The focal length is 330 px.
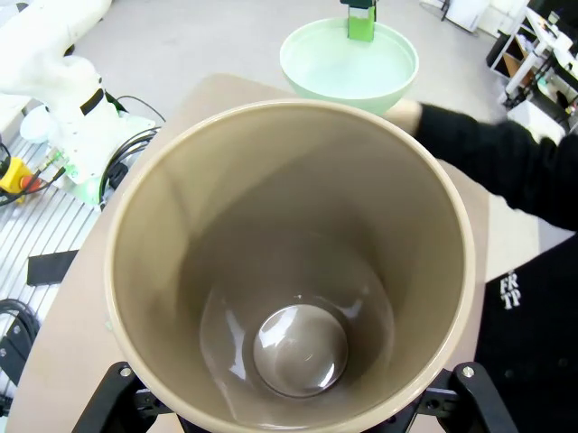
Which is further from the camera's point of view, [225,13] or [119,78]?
[225,13]

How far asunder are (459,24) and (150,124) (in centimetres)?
349.6

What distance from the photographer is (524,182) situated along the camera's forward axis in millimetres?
379

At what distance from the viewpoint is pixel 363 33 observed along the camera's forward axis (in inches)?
10.28

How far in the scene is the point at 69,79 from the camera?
40.1 cm

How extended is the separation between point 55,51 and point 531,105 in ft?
8.25

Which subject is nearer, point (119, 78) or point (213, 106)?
point (213, 106)

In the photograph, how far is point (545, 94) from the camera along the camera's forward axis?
5.496 ft

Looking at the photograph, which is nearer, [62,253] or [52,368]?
[52,368]

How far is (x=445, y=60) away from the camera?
228.1cm

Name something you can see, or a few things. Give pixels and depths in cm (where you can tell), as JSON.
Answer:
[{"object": "black sleeve", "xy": [506, 167], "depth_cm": 38.7}, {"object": "tan brown cup", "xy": [289, 271]}, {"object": "mint green bowl", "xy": [349, 59], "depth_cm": 27.5}]

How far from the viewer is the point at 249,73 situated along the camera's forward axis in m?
1.84

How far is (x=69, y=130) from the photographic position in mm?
483

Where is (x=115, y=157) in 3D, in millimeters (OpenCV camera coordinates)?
(-355, -133, 580)

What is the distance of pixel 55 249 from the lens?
0.53 m

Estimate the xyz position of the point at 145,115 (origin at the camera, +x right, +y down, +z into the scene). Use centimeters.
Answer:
(-80.6, -59.7, 160.5)

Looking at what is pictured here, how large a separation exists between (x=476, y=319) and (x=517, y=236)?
5.067 feet

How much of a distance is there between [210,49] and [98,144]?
171.8 centimetres
